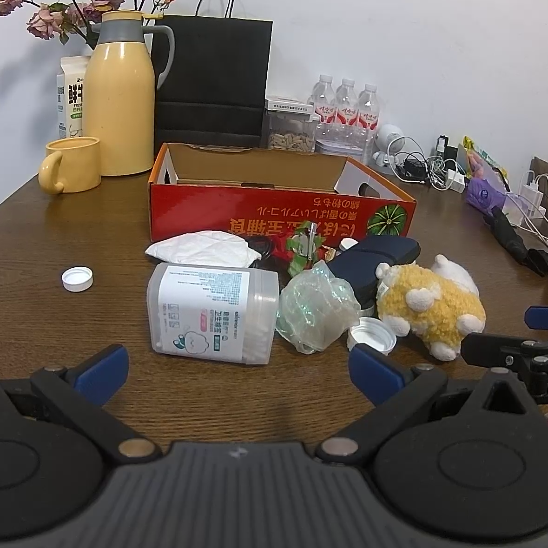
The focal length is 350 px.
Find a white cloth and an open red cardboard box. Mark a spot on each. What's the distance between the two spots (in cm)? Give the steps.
White cloth: pixel (205, 248), depth ≈ 33.4 cm
Open red cardboard box: pixel (279, 218), depth ≈ 38.4 cm
Gap in the image plane ≈ 8.5 cm
Depth gap = 38.4 - 33.4 = 5.0 cm
Distance = sqrt(gap in the image plane^2 + depth gap^2) = sqrt(8.5^2 + 5.0^2) = 9.9 cm
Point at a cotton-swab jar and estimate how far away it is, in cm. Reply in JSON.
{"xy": [214, 313], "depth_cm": 21.1}
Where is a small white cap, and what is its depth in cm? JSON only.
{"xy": [78, 278], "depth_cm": 29.7}
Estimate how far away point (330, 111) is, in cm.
76.8
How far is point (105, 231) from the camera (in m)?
0.40
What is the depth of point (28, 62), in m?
0.65
